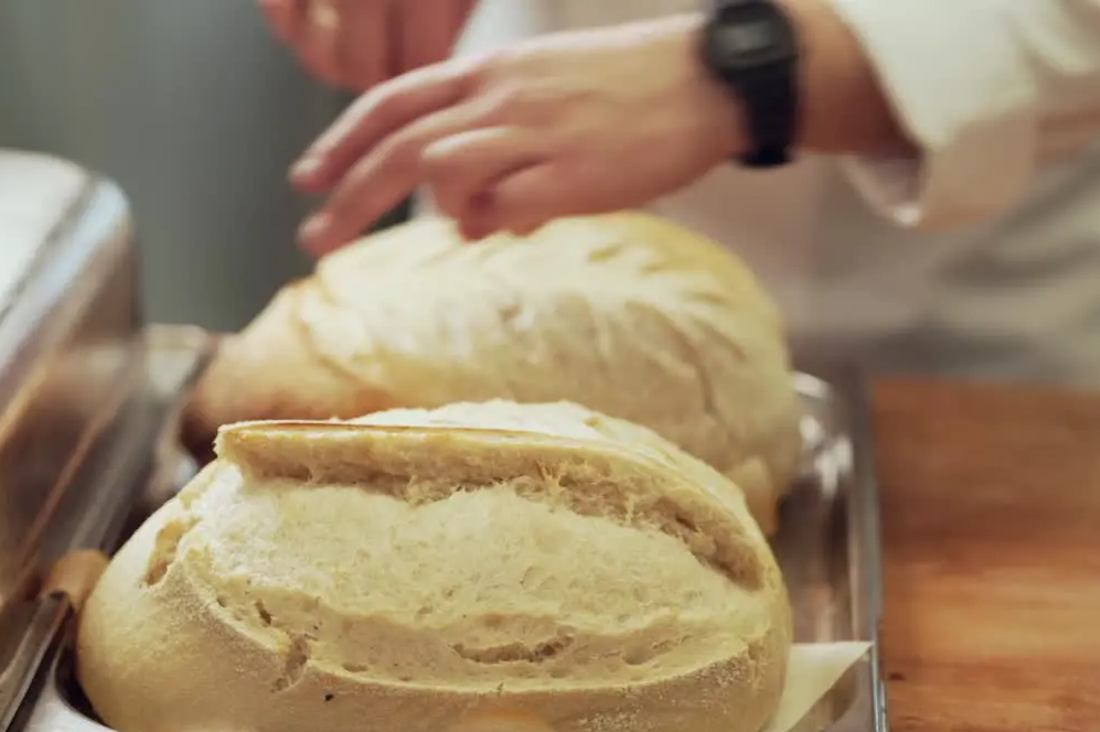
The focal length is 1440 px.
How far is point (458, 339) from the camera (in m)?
0.851
